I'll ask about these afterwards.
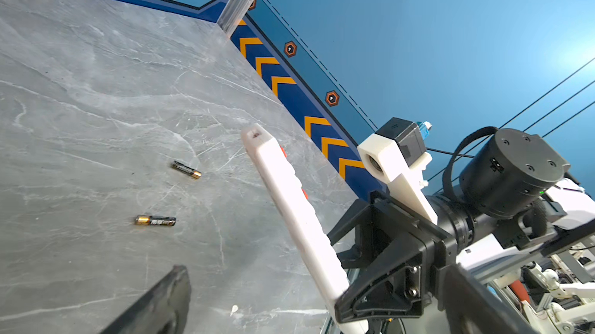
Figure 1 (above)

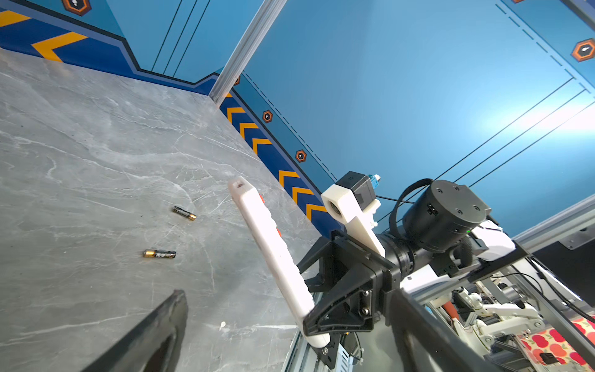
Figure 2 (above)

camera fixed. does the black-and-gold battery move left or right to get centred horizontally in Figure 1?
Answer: right
